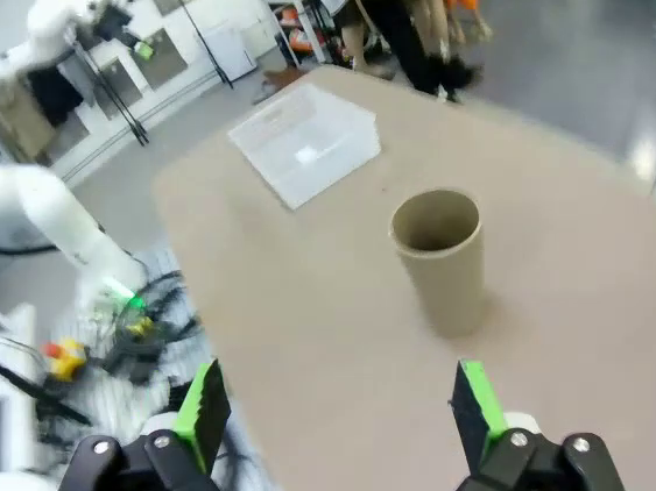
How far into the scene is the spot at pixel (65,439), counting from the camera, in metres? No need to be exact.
0.73 metres
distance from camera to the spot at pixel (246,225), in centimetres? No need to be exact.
75 centimetres
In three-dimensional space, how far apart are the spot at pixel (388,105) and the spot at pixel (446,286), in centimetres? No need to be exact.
57 centimetres
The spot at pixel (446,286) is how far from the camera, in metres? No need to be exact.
0.39 metres
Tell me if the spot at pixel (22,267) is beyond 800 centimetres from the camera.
no
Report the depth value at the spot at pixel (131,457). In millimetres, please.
89 millimetres
